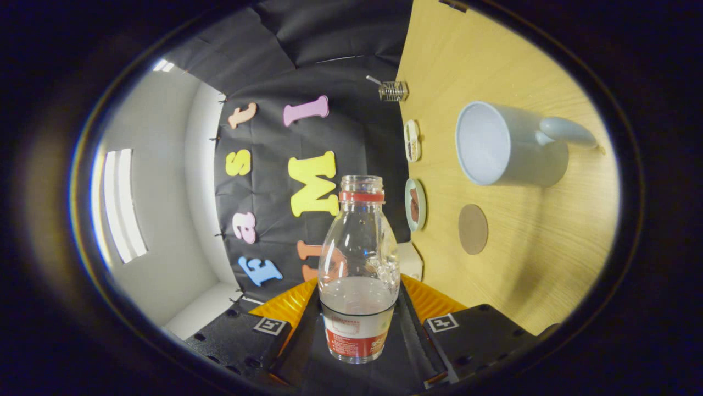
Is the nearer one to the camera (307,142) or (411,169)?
(411,169)

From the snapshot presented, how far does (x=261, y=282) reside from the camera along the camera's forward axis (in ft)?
3.611

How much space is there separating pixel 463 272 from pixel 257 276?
4.315ft

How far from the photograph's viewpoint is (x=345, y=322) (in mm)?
96

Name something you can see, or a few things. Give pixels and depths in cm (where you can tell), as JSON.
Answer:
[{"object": "worktop", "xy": [528, 258]}, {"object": "white cup", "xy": [508, 144]}, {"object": "clear bottle", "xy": [360, 264]}, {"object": "little clear glass container", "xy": [393, 91]}, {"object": "round brown coaster", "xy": [473, 229], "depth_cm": 26.0}]

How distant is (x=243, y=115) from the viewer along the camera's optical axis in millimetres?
938

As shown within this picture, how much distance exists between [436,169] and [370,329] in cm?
42.0

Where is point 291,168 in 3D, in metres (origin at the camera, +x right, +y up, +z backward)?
(-0.357, 0.228, -0.924)

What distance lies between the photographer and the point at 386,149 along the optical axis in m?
0.797

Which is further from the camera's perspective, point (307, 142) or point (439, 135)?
point (307, 142)

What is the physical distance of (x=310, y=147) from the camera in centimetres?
88.1

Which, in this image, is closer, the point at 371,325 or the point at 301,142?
the point at 371,325

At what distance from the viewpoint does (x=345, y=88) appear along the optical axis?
78.9 centimetres

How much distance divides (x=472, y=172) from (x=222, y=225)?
150.6 centimetres

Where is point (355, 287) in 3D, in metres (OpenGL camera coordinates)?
(-0.001, -0.057, -0.098)

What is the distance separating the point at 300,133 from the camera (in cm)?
88.0

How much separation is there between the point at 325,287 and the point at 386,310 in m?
0.045

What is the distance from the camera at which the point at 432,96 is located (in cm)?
32.7
